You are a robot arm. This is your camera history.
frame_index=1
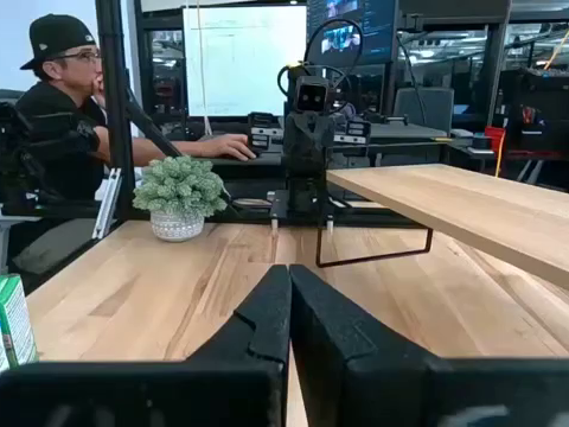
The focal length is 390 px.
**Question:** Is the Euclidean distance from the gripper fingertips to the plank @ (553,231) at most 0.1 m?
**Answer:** no

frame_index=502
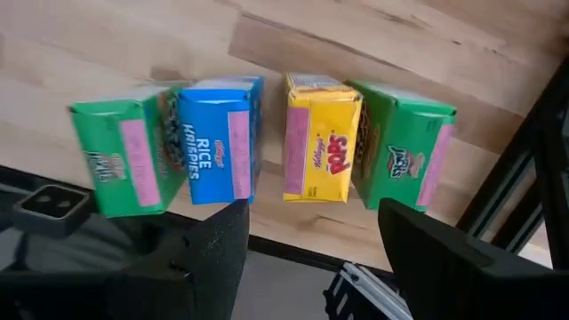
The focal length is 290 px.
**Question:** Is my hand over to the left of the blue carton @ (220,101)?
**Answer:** no

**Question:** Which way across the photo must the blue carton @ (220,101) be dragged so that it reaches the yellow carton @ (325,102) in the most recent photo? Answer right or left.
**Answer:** right

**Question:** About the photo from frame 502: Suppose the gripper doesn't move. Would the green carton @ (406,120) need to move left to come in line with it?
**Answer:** yes

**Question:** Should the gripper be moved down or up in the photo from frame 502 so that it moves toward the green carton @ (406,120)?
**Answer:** up

